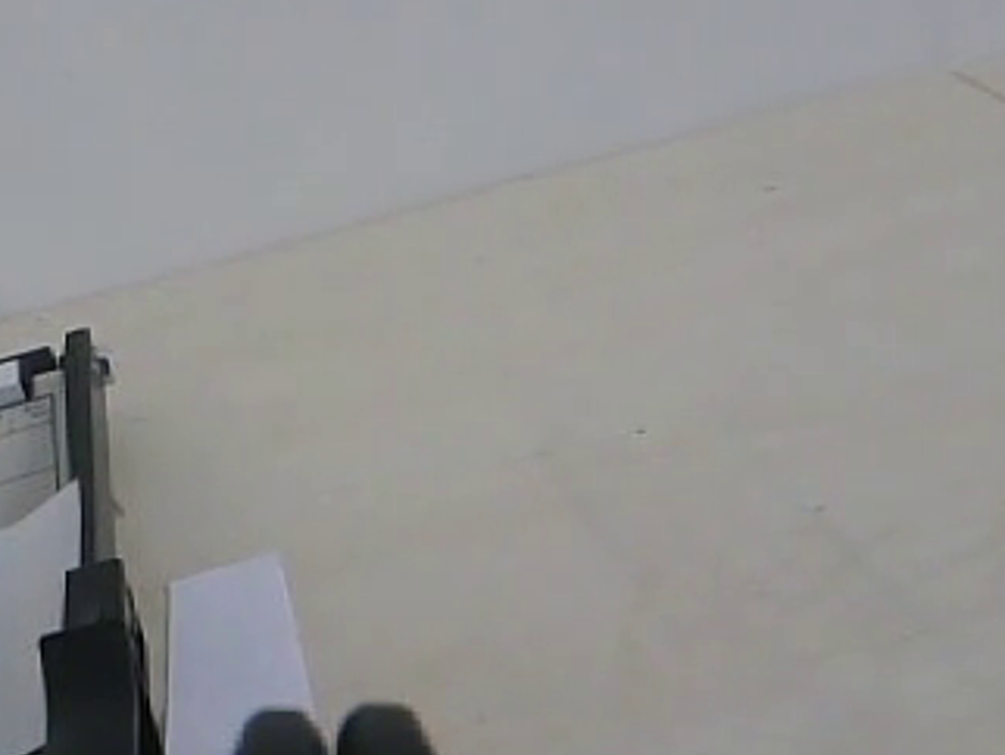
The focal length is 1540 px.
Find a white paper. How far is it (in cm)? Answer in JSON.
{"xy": [232, 625], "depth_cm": 46.2}
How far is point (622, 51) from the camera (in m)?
0.673
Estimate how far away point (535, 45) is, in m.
0.665
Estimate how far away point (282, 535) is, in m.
0.496
